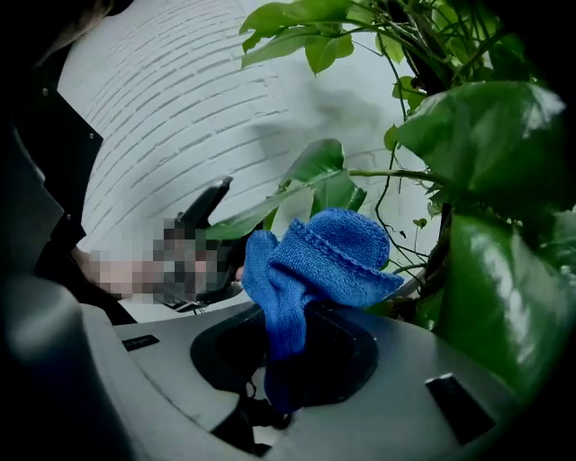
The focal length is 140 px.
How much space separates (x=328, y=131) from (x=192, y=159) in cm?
46.2

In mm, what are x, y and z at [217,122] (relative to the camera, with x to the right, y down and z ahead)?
(-220, -341, 325)

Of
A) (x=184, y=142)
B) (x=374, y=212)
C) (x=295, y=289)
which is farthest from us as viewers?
(x=374, y=212)

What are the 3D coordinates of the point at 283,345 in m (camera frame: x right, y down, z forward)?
(-0.004, 0.080, 0.079)

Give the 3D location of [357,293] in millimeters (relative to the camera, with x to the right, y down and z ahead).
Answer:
(44, 40, 77)

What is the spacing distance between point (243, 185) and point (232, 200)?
0.062m

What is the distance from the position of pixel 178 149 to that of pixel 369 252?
55.3cm

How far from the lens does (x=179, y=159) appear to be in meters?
0.340

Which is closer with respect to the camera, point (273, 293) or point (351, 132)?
point (273, 293)

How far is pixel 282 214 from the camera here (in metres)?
0.471

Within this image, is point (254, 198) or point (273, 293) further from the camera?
point (254, 198)

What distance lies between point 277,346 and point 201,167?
48.5 cm

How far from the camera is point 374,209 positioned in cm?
53.4

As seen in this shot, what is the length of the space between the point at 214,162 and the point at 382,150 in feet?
2.076

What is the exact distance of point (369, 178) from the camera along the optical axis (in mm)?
484

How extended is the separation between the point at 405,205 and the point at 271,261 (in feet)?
2.581

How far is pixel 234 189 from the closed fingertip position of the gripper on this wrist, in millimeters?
395

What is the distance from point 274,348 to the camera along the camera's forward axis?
81 millimetres

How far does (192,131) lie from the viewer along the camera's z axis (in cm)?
31.9

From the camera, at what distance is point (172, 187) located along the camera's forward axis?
1.196 feet

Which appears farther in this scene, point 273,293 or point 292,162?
point 292,162

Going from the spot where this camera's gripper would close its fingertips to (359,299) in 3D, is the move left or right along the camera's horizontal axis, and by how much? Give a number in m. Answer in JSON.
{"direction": "right", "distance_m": 0.053}

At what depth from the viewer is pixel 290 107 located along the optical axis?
13.65 inches

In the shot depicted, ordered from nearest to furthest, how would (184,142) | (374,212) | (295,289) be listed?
(295,289) → (184,142) → (374,212)

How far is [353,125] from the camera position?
0.395 m

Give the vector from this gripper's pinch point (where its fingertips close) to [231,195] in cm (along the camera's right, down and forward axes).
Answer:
(-17.7, -17.0, 30.9)

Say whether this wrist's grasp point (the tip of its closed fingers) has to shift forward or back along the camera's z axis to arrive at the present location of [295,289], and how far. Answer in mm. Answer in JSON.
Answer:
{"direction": "back", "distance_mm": 22}
